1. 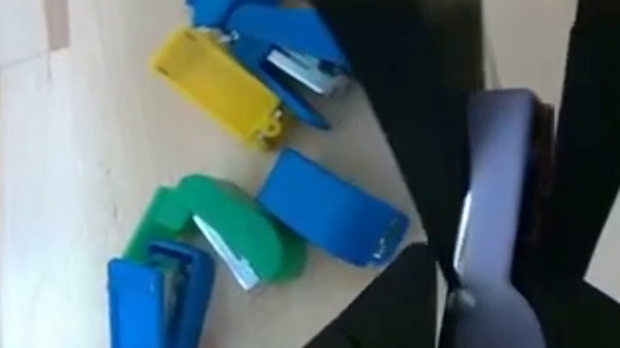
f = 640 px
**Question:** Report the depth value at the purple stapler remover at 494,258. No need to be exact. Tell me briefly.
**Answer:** It's 92mm away.

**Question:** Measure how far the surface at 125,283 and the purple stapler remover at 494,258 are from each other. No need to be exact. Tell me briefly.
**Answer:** Estimated: 114mm.

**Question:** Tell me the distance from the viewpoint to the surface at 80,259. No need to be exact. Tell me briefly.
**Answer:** Depth: 214mm.

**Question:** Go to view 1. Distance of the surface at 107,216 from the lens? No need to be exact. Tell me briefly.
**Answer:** Close to 213mm.

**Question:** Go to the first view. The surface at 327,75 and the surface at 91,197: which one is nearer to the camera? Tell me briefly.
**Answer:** I'd say the surface at 327,75.

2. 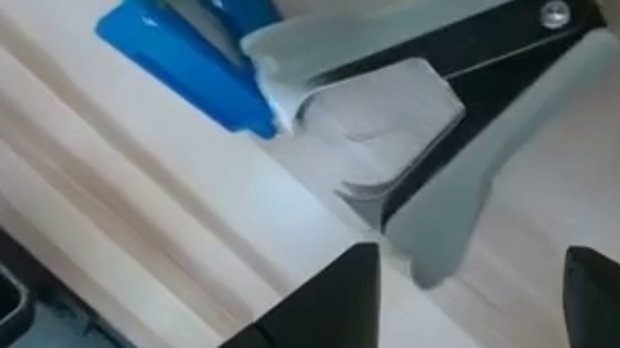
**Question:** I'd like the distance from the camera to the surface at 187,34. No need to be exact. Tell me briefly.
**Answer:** Somewhere near 118mm.

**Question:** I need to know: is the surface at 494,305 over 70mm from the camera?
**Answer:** Yes.

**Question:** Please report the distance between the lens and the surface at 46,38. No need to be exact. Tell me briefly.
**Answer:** I'd say 183mm.

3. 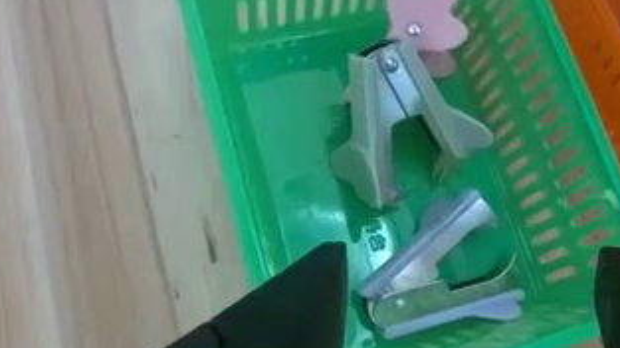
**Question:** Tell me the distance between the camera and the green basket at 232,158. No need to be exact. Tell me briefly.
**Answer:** Maybe 178mm.

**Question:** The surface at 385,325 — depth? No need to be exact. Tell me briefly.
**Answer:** Estimated at 210mm.

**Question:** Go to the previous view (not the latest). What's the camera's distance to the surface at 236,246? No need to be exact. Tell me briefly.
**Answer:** Somewhere near 187mm.

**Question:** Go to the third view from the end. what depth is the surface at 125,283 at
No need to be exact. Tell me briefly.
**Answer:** It's about 177mm away.

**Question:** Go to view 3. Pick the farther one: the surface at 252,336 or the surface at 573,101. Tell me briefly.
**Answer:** I'd go with the surface at 573,101.

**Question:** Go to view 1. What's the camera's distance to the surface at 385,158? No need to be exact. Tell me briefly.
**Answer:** 182mm.

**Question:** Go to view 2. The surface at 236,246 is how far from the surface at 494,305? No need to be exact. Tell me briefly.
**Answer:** Best guess: 77mm.

